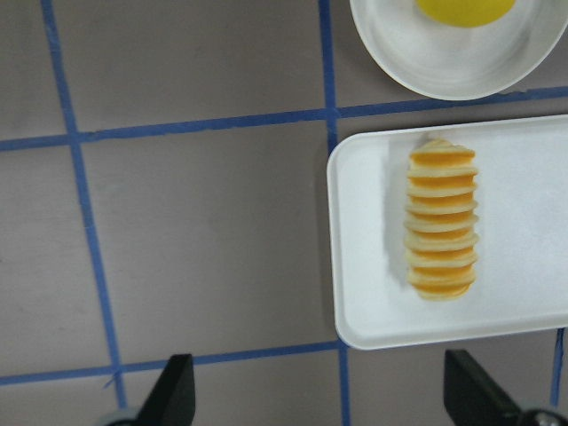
<question>How far am I from the plate located at [517, 295], measured at the fingertips?</question>
<answer>about 359 millimeters</answer>
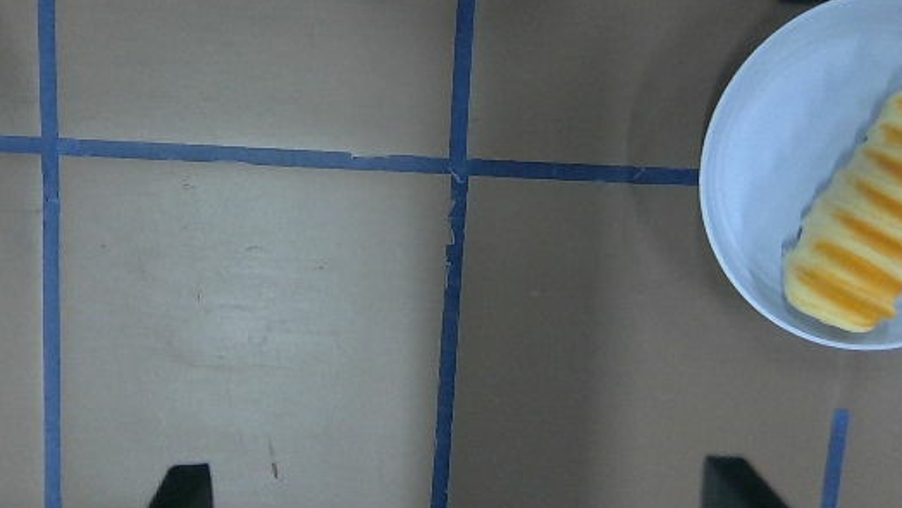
<question>How far am I from the plate located at [804, 100], measured at the fingertips?</question>
<answer>about 386 millimeters</answer>
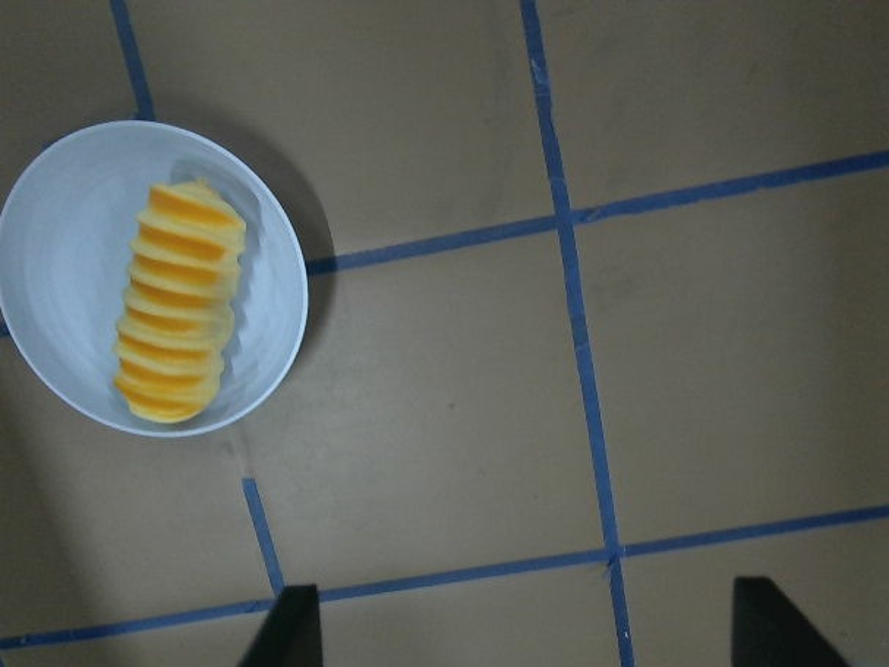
<question>How far am I from the plate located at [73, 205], measured at the fingertips?</question>
<answer>about 416 millimeters</answer>
